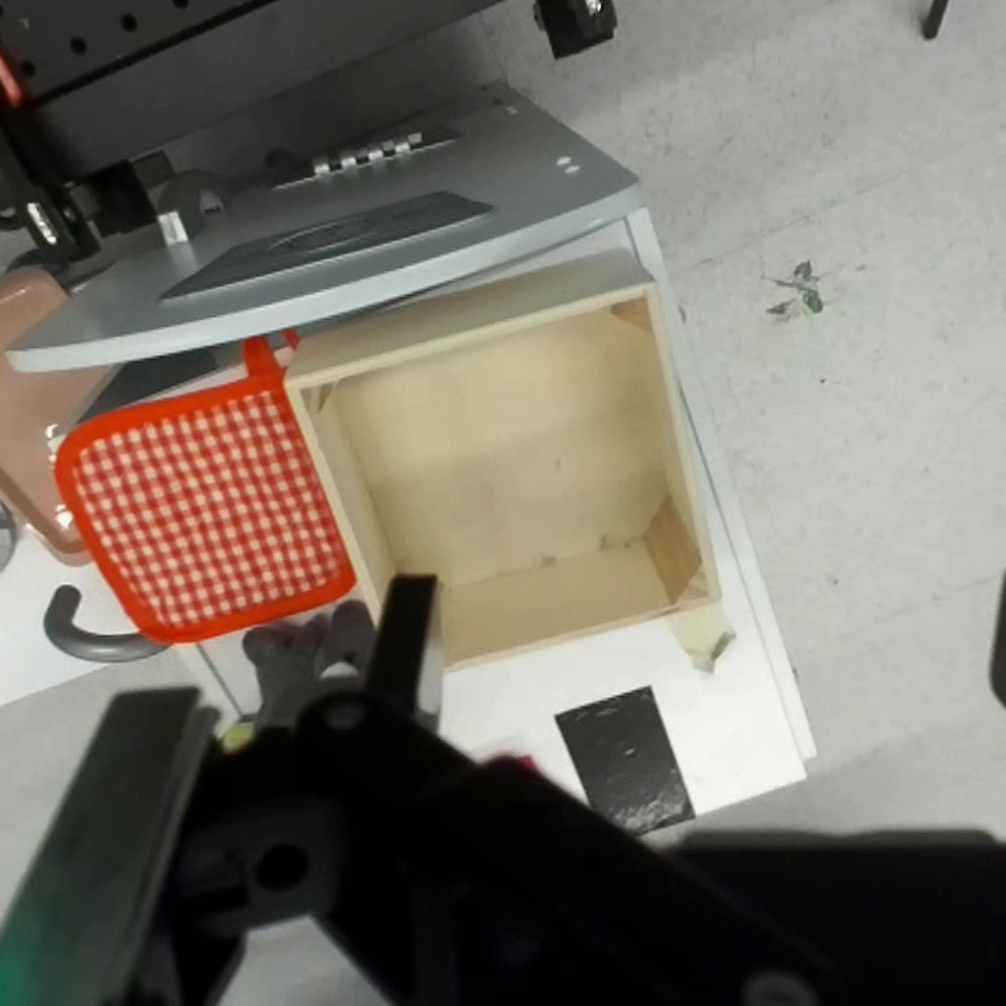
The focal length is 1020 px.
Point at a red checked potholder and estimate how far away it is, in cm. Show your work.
Position in the image: (187, 484)
Opposite edges: (161, 401), (241, 628)
Size in pixels = sqrt((241 - 161)^2 + (628 - 401)^2) = 241 px
Actual size: about 10.4 cm
Depth = focal length * actual size / size in pixels = 1020 * 10.4 / 241 = 44.0 cm
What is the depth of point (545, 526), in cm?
43.9
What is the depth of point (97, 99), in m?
0.470
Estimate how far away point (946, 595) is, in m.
1.461
